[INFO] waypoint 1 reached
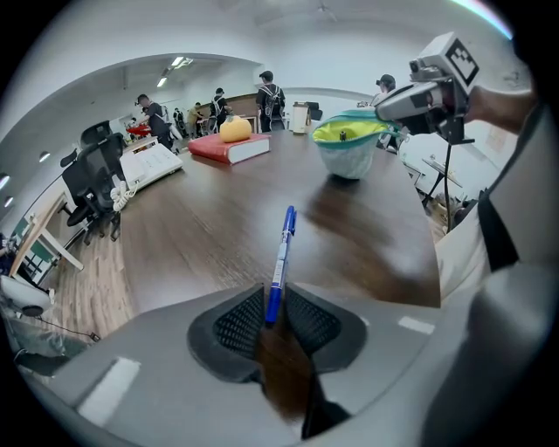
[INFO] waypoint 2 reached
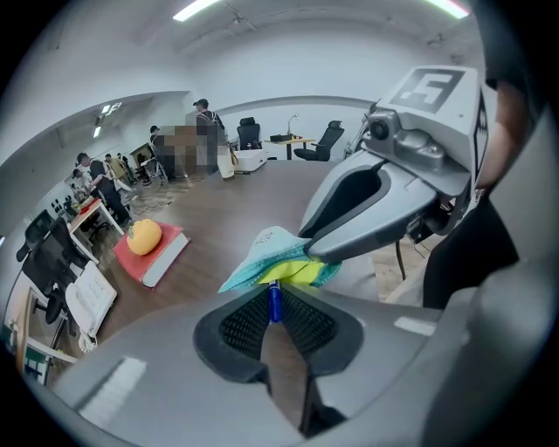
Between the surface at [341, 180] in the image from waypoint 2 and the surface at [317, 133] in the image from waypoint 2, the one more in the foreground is the surface at [341, 180] in the image from waypoint 2.
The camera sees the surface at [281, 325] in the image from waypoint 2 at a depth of 184 millimetres.
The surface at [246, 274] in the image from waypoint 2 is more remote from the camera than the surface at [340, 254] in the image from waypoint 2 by 21 millimetres.
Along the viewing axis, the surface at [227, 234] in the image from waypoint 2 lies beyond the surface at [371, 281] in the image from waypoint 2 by 140 millimetres.
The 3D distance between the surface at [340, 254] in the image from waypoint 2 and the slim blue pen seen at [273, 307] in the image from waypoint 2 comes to 72 millimetres.
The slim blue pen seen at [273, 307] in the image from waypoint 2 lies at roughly 103 millimetres from the camera.
